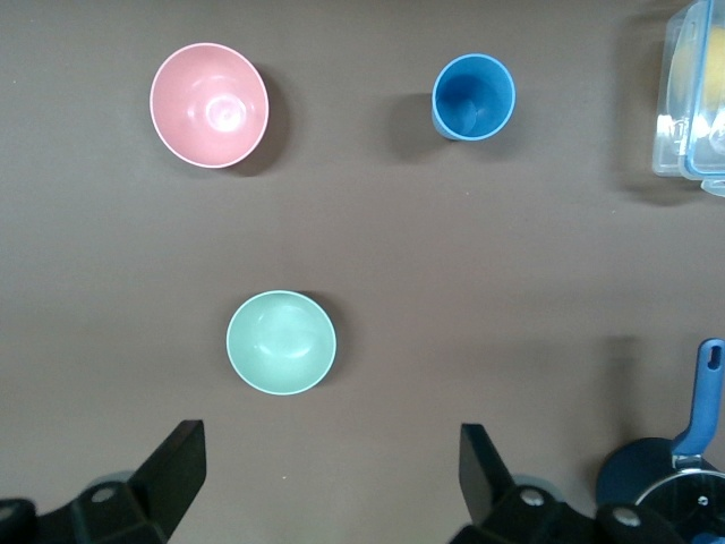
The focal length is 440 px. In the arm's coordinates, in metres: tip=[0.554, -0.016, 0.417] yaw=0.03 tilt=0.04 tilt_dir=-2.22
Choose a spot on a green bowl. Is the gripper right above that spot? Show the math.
Green bowl: at (280, 333)
Going straight down, the gripper lands at: (362, 272)
Error right in the image ≈ -0.112 m
Error up in the image ≈ -0.082 m
Image right, in the arm's axes = (cos(yaw), sin(yaw)) = (cos(0.03), sin(0.03)) = (1.000, 0.030)
Image up, in the arm's axes = (-sin(yaw), cos(yaw)) = (-0.030, 1.000)
Move = error right × image right + error up × image up = -0.112 × (1.000, 0.030) + (-0.082) × (-0.030, 1.000) = (-0.110, -0.085) m
Goal = tip + move = (0.554, -0.016) + (-0.110, -0.085) = (0.444, -0.101) m
Length of the move = √((-0.110)² + (-0.085)²) = 0.139 m
Lined up (within 0.02 m)? 0.139 ≥ 0.02, so no
